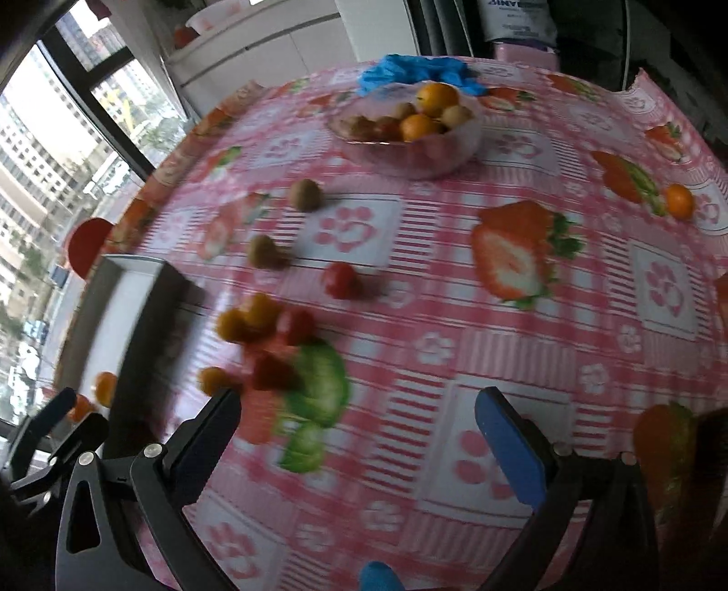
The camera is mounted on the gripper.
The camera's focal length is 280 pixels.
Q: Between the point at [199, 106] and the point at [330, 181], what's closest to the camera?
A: point at [330, 181]
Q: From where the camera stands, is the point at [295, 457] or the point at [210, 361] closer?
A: point at [295, 457]
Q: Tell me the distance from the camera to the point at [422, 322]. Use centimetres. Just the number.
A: 15.2
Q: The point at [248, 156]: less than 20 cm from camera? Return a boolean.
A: false
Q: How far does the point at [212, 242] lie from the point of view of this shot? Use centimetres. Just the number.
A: 24.2
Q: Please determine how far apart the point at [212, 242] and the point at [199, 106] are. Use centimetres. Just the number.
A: 176.6
